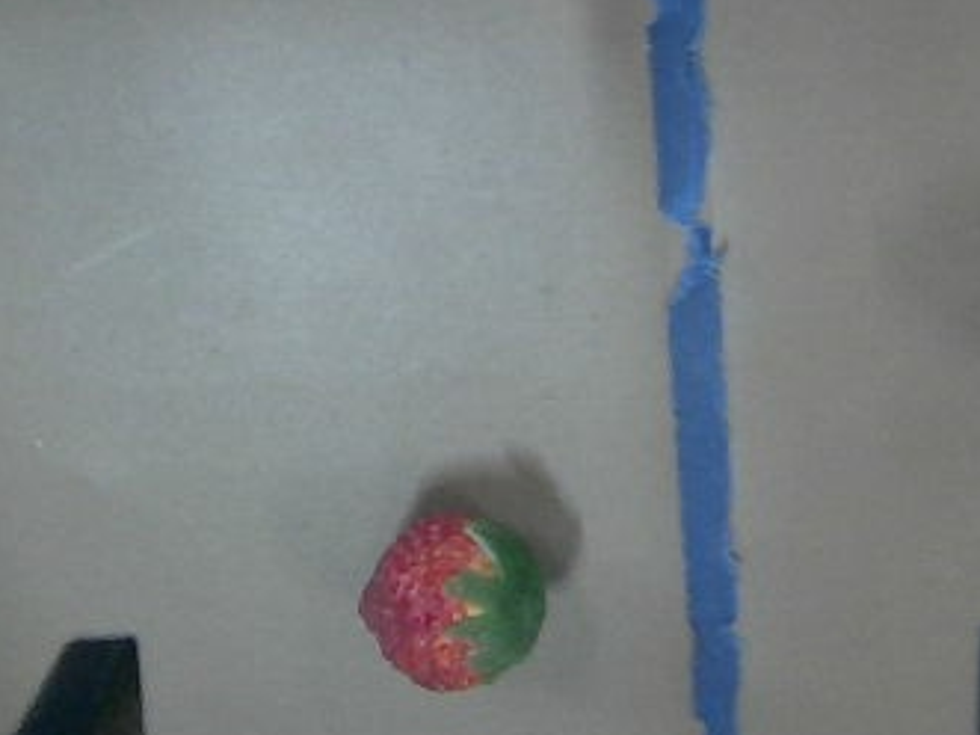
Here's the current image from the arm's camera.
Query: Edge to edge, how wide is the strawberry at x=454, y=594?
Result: I'd estimate 0.032 meters.
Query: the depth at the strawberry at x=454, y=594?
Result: 0.244 meters, roughly.
